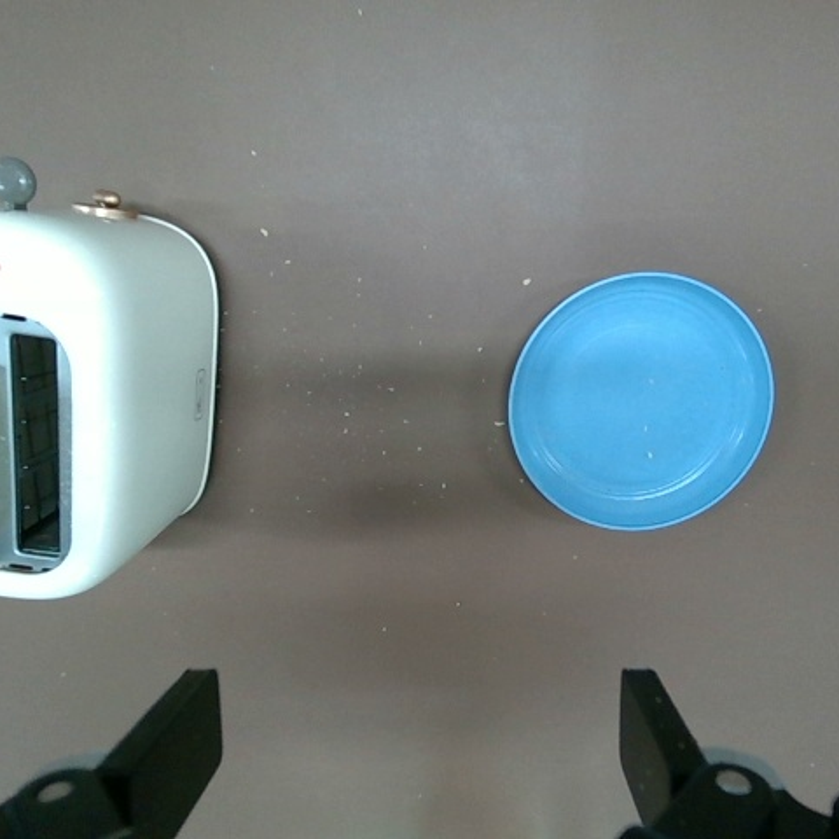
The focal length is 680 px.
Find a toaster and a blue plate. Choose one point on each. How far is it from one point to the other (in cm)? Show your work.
Toaster: at (84, 305), depth ≈ 35.3 cm
Blue plate: at (644, 380), depth ≈ 51.9 cm
Offset in the image plane ≈ 33.8 cm
Depth offset = 51.9 - 35.3 = 16.6 cm
Distance = sqrt(offset in the image plane^2 + depth offset^2) = sqrt(33.8^2 + 16.6^2) = 37.7 cm
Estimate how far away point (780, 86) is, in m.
0.47
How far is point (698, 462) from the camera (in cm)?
53.4
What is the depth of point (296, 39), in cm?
46.3
